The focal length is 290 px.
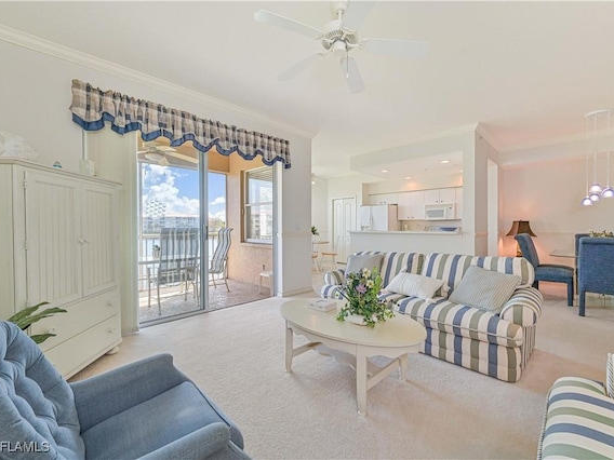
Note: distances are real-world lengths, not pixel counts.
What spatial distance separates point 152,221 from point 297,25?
279cm

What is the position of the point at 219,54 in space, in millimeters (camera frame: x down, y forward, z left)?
(-1621, 2716, 796)

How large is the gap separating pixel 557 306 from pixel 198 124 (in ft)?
17.9

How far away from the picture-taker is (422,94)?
11.1 feet

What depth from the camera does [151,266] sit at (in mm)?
3649

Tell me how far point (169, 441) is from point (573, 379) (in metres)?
1.90

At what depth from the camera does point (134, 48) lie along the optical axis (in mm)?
2688

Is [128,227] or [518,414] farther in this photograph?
[128,227]

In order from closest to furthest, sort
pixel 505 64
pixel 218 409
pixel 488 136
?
pixel 218 409
pixel 505 64
pixel 488 136

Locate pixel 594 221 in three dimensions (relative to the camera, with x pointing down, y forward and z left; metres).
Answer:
(-0.15, 5.15, -5.38)

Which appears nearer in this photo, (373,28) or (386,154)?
(373,28)

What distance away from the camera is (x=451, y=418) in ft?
5.67

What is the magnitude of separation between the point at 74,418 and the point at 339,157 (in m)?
6.18

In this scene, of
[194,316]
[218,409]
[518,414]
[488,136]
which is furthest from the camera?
[488,136]

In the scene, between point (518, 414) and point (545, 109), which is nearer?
point (518, 414)

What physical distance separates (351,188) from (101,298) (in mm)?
7022

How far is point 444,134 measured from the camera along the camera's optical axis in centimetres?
469

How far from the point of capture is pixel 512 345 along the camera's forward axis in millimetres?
2034

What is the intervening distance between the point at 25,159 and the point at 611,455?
3.47 m

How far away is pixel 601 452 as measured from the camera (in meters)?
0.93

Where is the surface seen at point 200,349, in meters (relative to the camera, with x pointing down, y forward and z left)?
(1.14, 2.81, 1.01)

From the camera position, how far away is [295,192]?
15.9 ft

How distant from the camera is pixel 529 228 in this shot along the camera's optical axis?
5.50 metres
